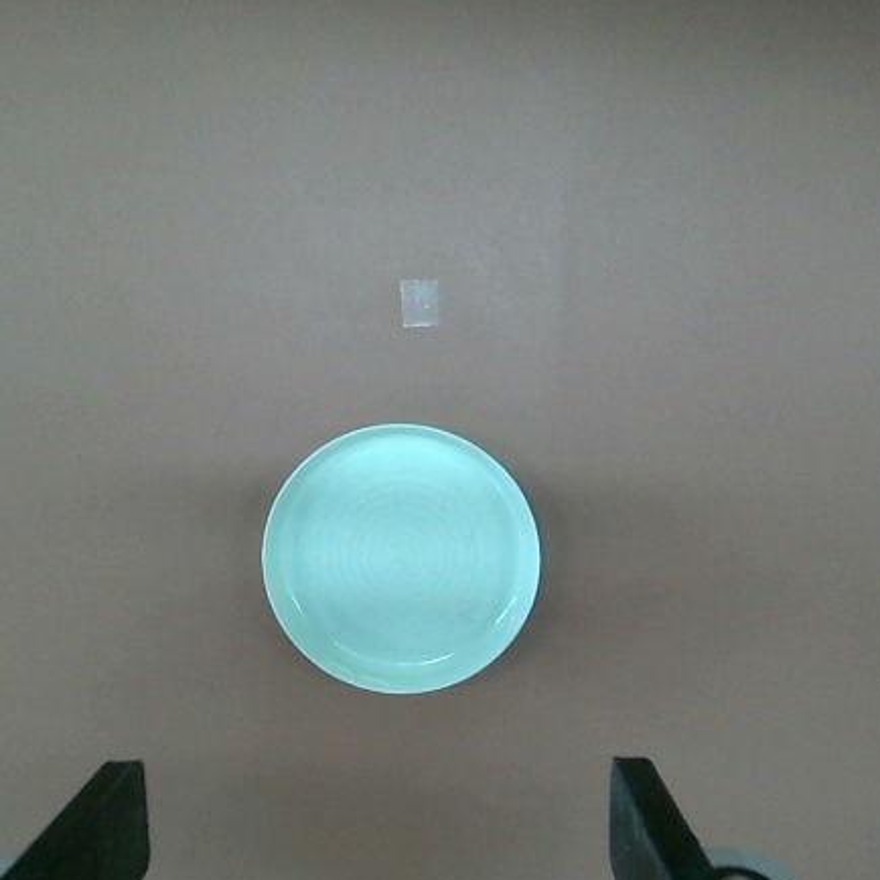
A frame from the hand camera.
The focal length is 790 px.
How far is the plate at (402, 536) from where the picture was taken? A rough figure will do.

54 cm.

